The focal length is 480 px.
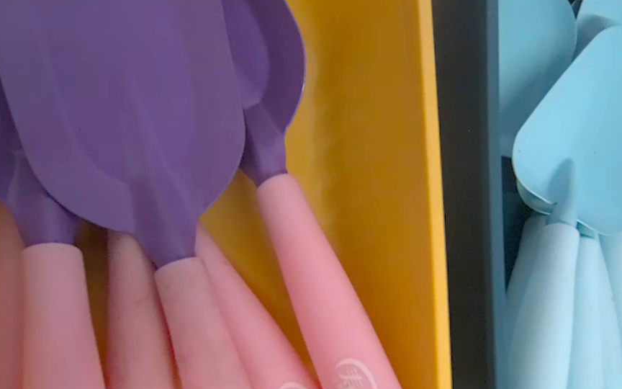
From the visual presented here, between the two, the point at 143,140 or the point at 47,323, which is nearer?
the point at 47,323

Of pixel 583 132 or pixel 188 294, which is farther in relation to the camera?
pixel 583 132

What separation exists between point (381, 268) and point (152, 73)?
0.105 m

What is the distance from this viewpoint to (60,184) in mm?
147

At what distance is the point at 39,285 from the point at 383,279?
0.118 metres

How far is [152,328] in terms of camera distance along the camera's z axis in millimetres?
153

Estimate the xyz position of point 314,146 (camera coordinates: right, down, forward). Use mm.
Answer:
(1, -18, 226)

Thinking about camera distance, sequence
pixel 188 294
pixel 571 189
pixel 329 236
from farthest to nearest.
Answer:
pixel 571 189
pixel 329 236
pixel 188 294

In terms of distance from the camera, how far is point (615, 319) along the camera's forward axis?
237 millimetres

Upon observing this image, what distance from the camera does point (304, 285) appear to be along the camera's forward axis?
0.166 metres

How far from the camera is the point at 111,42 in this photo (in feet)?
0.528

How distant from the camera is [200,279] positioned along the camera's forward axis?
0.158 metres

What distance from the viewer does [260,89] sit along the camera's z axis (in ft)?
0.621

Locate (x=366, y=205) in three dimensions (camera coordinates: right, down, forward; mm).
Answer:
(22, 6, 200)

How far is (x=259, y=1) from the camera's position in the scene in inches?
7.39

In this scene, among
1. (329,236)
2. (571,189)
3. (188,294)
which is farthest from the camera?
(571,189)

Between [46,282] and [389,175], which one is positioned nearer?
[46,282]

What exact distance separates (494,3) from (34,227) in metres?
0.180

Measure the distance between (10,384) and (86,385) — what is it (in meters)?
0.025

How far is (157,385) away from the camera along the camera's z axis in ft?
0.481

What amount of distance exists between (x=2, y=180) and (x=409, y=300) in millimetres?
137

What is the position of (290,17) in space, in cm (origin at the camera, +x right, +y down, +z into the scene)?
(-0.8, -5.7, 18.4)

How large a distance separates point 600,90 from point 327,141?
0.469 ft
